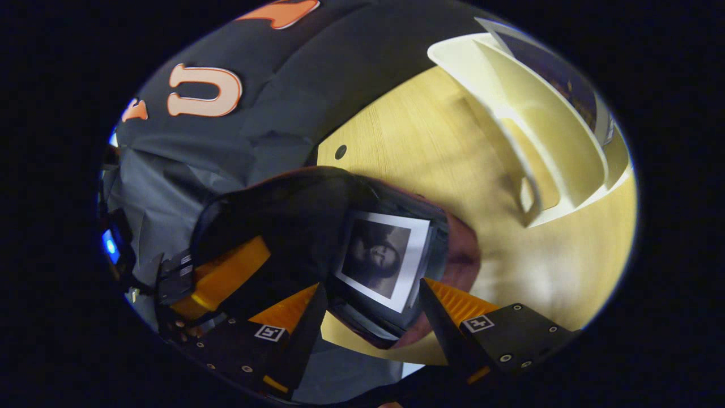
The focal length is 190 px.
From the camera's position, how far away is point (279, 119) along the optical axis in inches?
18.58

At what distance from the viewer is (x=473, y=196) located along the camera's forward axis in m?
0.25

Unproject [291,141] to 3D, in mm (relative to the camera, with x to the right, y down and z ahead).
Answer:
(-273, -289, 612)

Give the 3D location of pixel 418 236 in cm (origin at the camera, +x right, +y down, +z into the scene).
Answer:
(8.2, 4.7, 26.1)

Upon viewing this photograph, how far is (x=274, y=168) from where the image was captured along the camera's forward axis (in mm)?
622

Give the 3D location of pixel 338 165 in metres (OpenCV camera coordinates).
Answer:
(-0.074, -0.152, 0.539)

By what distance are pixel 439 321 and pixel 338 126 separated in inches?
25.90

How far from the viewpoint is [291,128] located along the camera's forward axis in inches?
20.98

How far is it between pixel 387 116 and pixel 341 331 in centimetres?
69.0

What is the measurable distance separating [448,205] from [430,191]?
0.05 meters

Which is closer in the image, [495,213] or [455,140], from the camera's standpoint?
[495,213]

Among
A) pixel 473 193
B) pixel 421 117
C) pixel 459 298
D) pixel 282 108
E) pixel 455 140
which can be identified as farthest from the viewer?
pixel 282 108

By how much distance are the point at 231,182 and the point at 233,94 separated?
38.7 centimetres

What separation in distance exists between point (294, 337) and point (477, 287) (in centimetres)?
25.8

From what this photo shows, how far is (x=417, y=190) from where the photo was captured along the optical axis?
0.33 meters

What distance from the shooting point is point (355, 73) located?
33.6 centimetres

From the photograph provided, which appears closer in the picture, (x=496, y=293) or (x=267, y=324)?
(x=267, y=324)

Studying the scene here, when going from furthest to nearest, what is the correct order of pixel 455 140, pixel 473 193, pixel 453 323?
pixel 455 140 > pixel 473 193 > pixel 453 323

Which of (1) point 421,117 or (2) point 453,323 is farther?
(1) point 421,117

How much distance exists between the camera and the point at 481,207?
0.778 feet

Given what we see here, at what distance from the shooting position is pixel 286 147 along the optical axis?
2.042ft

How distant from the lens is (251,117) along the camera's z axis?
427mm

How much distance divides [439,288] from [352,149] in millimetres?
479
